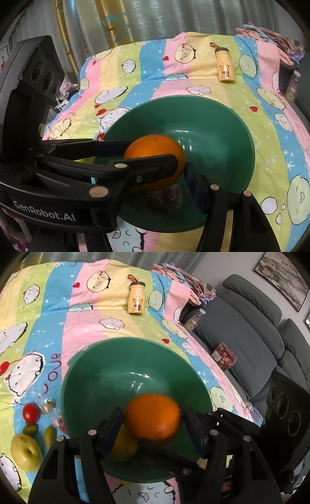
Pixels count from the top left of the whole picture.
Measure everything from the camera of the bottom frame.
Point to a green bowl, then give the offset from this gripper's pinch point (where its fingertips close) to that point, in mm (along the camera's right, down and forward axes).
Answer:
[108,376], offset (-82, -39, 68)

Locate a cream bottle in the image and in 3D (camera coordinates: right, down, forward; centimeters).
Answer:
[136,300], at (-7.3, -29.4, 37.5)

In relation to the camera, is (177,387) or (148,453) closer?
(148,453)

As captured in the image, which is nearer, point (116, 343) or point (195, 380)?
point (116, 343)

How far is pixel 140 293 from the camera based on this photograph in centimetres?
37.2

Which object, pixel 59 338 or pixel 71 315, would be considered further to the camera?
pixel 71 315

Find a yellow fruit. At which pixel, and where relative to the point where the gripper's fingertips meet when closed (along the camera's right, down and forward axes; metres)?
(122, 448), offset (-0.038, 0.046, -0.013)

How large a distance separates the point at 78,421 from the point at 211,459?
0.142 meters

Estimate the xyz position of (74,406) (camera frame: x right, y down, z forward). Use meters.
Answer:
(-0.099, 0.034, 0.118)

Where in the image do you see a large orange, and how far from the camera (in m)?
(153, 419), 0.096 m

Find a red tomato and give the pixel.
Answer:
(30,412)

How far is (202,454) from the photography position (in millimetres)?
65

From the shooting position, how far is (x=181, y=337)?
1.649 feet

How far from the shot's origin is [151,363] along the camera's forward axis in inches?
8.88

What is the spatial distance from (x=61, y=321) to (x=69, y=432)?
33.8 centimetres

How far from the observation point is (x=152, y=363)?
0.226 metres

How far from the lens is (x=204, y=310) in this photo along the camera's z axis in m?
0.575

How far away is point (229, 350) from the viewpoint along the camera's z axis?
0.516 m

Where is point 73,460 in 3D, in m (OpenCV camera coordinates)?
(-0.061, 0.060, 0.056)

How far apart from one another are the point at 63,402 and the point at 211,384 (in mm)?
400

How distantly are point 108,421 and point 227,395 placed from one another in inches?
17.50

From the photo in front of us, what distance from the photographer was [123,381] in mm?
215

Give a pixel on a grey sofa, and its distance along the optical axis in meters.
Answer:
[252, 339], 0.525 meters
